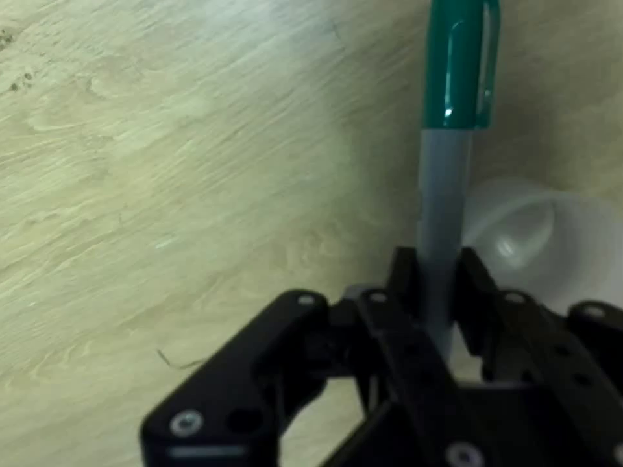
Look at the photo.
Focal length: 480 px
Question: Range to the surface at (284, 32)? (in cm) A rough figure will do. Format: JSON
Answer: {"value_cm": 30}

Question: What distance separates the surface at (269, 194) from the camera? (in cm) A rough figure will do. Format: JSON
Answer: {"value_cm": 35}

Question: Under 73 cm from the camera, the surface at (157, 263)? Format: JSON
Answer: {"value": true}

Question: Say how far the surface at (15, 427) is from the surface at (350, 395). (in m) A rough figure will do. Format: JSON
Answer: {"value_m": 0.31}

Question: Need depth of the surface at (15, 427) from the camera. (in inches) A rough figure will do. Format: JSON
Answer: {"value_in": 18}

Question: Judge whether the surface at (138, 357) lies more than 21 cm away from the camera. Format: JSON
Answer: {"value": true}

